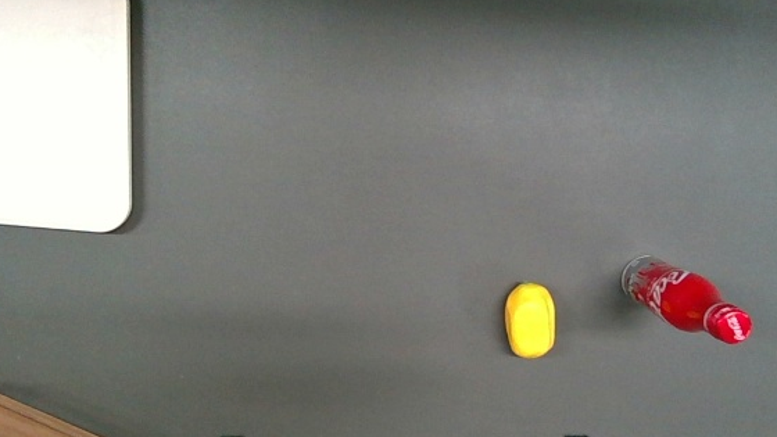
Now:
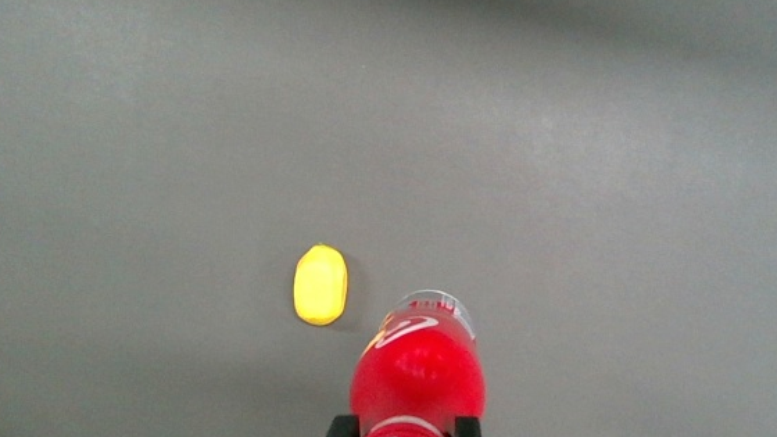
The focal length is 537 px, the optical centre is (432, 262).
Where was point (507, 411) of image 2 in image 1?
[711, 407]
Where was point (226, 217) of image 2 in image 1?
[422, 268]
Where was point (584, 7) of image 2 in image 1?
[758, 3]
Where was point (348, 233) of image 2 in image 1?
[545, 265]
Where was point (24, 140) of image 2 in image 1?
[210, 224]
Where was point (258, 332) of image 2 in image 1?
[467, 371]
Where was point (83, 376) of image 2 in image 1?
[305, 436]
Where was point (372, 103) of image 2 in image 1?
[553, 134]
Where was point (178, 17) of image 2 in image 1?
[344, 76]
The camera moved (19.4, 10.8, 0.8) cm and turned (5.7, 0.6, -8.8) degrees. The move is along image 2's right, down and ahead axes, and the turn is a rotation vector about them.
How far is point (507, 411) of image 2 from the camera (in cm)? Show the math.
In image 1: (711, 407)
Lens distortion: small
Without the rotation = (711, 407) rotated by (-5.7, -0.6, 8.8) degrees = (684, 508)
Disparity in x = 684 - 507 = 177 px
Pixels from centre = 684 - 432 = 252 px
Depth = (focal length * move right - pixels from centre * move ahead) / disparity = (537 * 19.4 - 252 * 0.8) / 177 = (10417.8 - 201.6) / 177 = 10216.2 / 177 = 57.7 cm
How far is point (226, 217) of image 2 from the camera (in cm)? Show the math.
In image 1: (422, 268)
Lens distortion: small
Without the rotation = (422, 268) rotated by (-5.7, -0.6, 8.8) degrees = (411, 319)
Disparity in x = 411 - 226 = 185 px
Pixels from centre = 411 - 432 = -21 px
Depth = (focal length * move right - pixels from centre * move ahead) / disparity = (537 * 19.4 - (-21) * 0.8) / 185 = (10417.8 - (-16.8)) / 185 = 10434.6 / 185 = 56.4 cm
